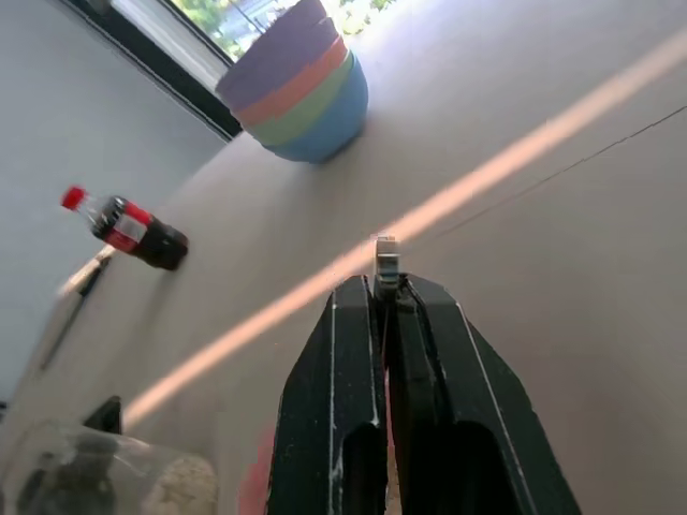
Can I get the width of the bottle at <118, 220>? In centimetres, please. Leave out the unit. 5.7
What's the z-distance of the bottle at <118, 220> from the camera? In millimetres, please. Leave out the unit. 493
